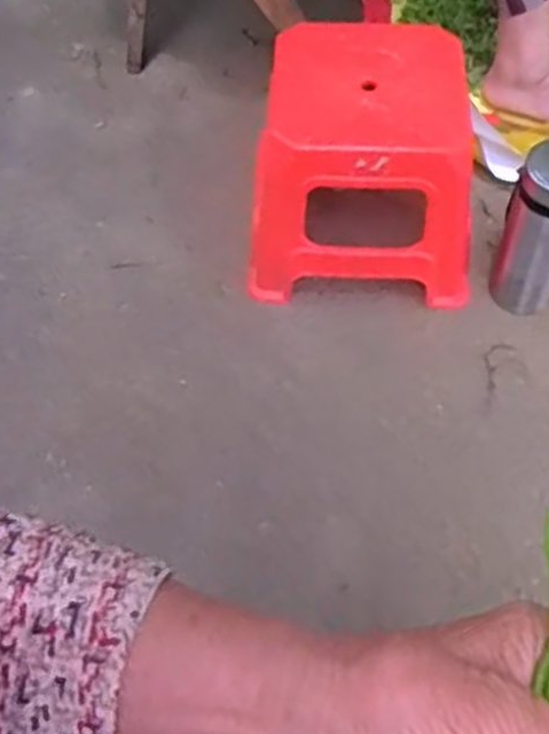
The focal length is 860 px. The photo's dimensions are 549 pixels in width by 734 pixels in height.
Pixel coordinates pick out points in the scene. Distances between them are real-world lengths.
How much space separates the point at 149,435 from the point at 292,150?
366mm

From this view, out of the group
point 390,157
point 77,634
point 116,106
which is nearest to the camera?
point 77,634

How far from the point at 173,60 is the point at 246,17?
139 mm

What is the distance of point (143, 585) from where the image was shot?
1.115 ft

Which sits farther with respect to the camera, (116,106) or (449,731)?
(116,106)

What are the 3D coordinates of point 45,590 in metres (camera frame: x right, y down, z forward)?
(-0.087, 0.084, 0.334)

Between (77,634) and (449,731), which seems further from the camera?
(77,634)

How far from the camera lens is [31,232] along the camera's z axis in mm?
1179

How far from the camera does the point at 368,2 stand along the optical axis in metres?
1.35

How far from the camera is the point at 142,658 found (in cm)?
32.1

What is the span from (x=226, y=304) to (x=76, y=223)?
272 mm

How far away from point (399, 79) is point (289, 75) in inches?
5.14

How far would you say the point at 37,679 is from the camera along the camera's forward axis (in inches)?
12.98

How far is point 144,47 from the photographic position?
136.9cm

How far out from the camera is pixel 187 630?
323mm

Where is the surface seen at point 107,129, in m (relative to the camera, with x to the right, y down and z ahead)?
(-0.260, -0.369, 1.300)

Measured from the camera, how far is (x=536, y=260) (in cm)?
102.1

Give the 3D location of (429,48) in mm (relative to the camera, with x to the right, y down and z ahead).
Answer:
(187, -384, 1010)

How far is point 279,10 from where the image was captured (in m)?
1.26

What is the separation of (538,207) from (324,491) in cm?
39.2

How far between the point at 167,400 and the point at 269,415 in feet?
0.40

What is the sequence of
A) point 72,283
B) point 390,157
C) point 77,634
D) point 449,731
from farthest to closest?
1. point 72,283
2. point 390,157
3. point 77,634
4. point 449,731
